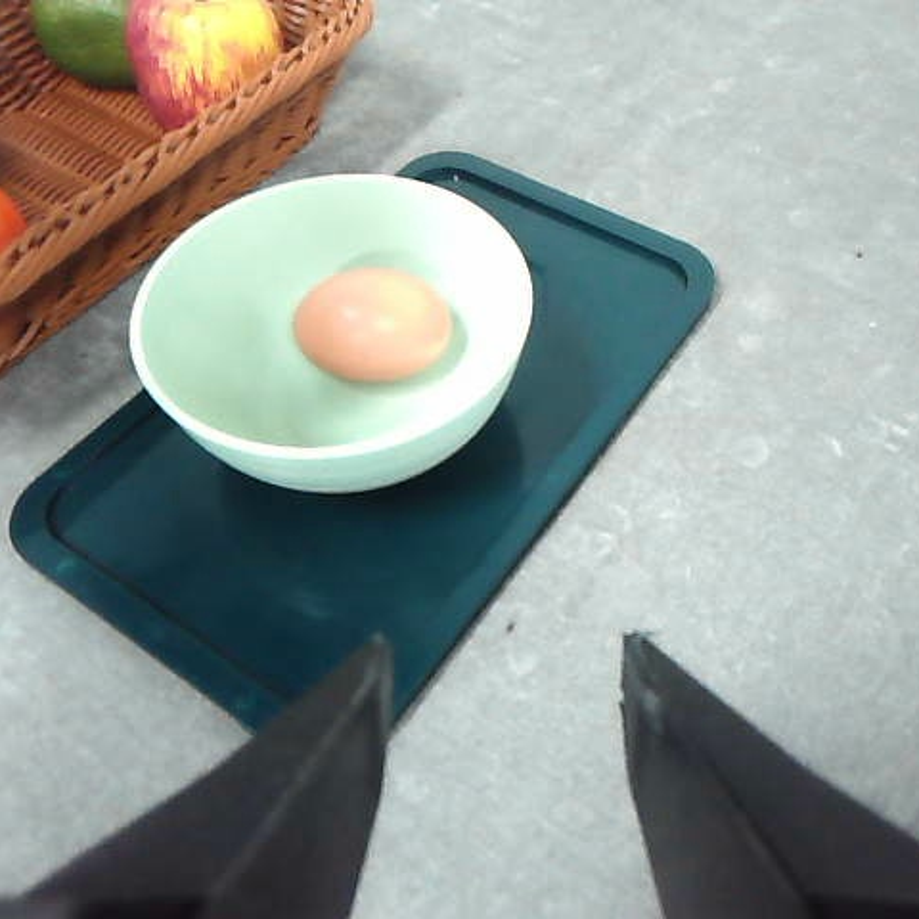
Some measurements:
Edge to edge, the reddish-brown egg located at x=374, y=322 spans 2.4 inches.
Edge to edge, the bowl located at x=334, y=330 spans 5.0 inches.
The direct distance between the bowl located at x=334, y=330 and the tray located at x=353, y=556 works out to 3.3 inches.
